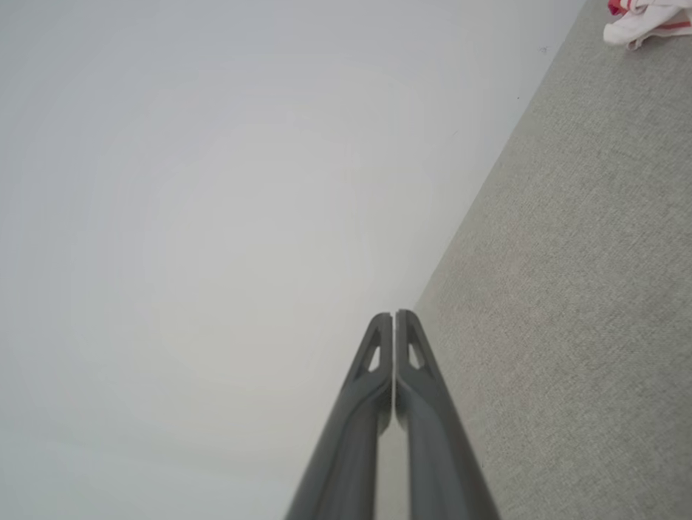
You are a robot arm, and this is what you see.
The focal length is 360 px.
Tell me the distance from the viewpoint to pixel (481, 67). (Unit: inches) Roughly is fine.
Around 21 inches.
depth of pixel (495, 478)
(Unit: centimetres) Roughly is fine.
Its depth is about 20 centimetres.
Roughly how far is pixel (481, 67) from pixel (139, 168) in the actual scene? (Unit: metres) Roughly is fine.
It's about 0.52 metres.
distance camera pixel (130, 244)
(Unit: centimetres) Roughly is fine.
Looks like 63 centimetres.
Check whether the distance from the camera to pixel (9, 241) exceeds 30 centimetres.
Yes.
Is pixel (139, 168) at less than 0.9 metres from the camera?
Yes.
